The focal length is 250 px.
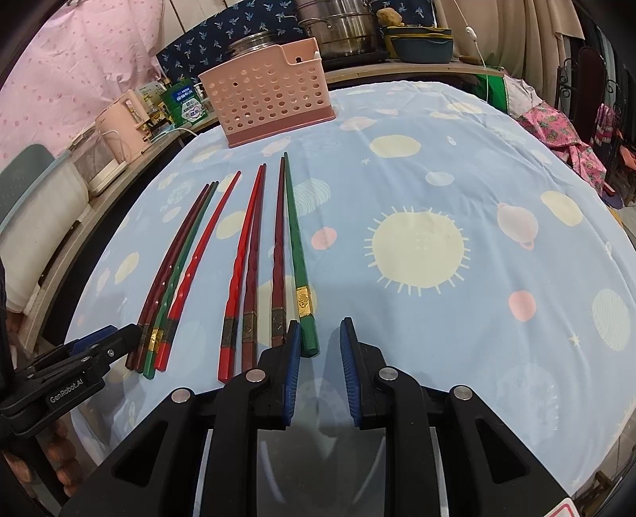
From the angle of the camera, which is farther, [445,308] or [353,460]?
[445,308]

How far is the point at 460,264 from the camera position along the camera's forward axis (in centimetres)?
12.8

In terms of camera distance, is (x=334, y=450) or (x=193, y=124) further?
(x=193, y=124)

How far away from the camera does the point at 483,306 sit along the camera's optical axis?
0.11m

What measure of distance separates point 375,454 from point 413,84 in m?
0.63

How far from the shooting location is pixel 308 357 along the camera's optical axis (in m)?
0.12

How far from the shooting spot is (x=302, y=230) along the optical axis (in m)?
0.18

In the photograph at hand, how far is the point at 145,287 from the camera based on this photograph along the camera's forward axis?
0.19 m

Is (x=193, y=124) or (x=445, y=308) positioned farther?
(x=193, y=124)

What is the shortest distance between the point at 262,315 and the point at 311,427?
0.232ft

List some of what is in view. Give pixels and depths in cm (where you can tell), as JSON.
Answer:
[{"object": "pink kettle", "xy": [119, 127]}, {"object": "green stick", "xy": [303, 298], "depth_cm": 13.9}]

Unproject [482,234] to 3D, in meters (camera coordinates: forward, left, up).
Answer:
(0.135, -0.107, 0.021)

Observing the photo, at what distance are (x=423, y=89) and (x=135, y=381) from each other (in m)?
0.62

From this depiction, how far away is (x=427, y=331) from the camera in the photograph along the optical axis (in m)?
0.11

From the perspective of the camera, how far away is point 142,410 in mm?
114

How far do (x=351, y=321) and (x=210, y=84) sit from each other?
0.39m

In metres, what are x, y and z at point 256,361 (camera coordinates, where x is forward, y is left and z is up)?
(0.123, 0.034, -0.051)

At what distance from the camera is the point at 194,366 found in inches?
5.12
